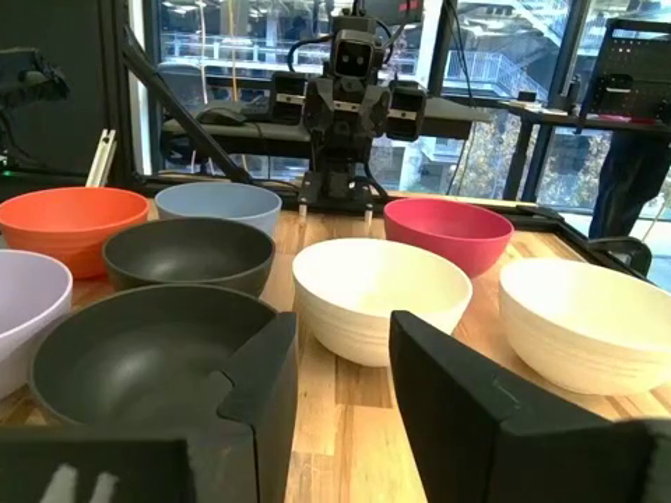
[request] the depth at the point at <599, 390>? Reply in plain English.
[reply] The point at <599, 390> has a depth from the camera of 344 millimeters.
[request] Camera-to-point at <466, 428> range? Reply in plain English.
[reply] The distance between the lens and the point at <466, 428> is 67 millimeters.
[request] Quick one: depth of the point at <543, 165>? Reply in plain English.
[reply] From the lens, the point at <543, 165> is about 2855 millimeters away.
[request] What's the depth of the point at <235, 34> in this frame? Reply in plain English.
[reply] The scene depth at the point at <235, 34> is 3148 millimeters.
[request] Could you estimate how far the point at <229, 291> is from the camera? Reply in plain English.
[reply] The point at <229, 291> sits 325 millimeters from the camera.
[request] Is it the case that the point at <387, 231> is closer to the camera than the point at <478, 165>?
[reply] yes
[request] how far is it the point at <229, 291> to the point at <478, 165>
Reply in plain English.
[reply] The point at <478, 165> lies at a distance from the point at <229, 291> of about 3187 millimeters.
[request] Straight-line distance, the point at <599, 390> to the point at <235, 34>? Reply in plain English.
[reply] The segment joining the point at <599, 390> and the point at <235, 34> has a length of 3371 millimeters.
